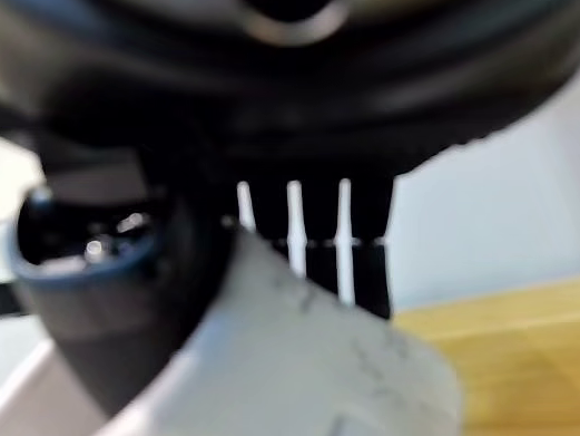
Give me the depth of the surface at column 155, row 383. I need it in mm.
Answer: About 60mm
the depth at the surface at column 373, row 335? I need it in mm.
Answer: About 75mm
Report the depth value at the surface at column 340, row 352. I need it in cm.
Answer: About 6.9cm
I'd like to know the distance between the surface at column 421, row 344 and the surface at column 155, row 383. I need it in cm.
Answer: About 6.1cm
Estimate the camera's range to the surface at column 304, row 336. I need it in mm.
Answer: About 68mm
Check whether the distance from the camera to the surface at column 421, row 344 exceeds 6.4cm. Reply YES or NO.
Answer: YES
